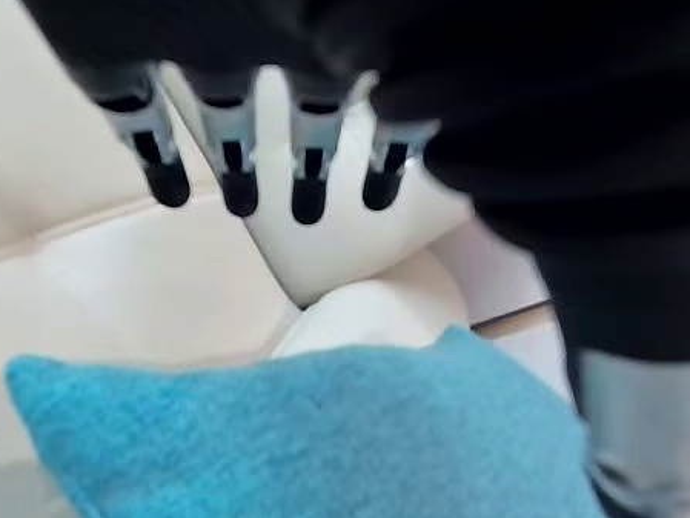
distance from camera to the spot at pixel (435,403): 6.9 inches.
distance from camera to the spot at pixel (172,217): 16.9 inches.
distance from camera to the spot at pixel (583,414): 2.8 inches.
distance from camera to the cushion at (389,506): 5.7 inches.
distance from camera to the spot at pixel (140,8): 2.5 inches.
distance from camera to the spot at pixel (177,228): 16.9 inches.
